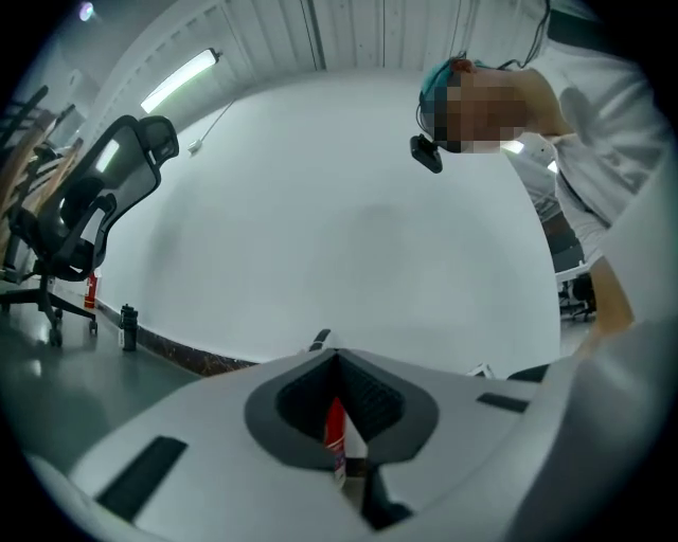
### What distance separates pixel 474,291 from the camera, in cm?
38.6 cm

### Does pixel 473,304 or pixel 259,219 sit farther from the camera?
pixel 259,219

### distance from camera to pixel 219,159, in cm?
62.2 cm

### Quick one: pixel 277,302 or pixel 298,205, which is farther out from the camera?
pixel 298,205

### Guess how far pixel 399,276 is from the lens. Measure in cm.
41.6 cm

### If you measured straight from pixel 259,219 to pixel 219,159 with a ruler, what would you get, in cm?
55.6 cm

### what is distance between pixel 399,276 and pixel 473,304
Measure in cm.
24.0 cm

